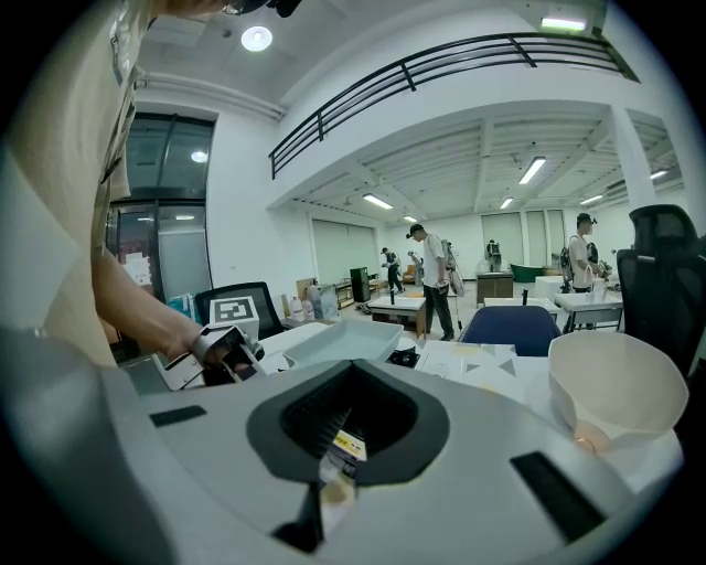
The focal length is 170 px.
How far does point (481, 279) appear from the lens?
307.3 cm

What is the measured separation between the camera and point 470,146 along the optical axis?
6.143 ft

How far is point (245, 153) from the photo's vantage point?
2.579 m

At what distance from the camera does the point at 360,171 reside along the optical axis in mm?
2483

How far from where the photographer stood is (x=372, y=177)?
277.2 cm

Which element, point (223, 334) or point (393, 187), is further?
point (393, 187)

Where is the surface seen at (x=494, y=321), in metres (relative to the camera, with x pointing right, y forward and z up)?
(0.492, 0.468, -0.151)

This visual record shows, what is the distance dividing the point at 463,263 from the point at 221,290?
19.960 feet

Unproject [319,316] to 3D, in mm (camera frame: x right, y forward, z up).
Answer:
(-748, 3580, -835)

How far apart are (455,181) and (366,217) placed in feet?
10.125

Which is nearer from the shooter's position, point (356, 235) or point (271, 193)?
point (271, 193)

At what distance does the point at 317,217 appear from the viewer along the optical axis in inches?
164.50

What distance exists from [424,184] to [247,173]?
3.762m

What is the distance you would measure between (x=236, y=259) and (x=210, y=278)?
0.618 m

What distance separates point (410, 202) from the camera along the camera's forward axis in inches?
167.02

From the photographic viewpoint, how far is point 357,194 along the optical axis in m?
3.758

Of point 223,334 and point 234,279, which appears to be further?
point 234,279
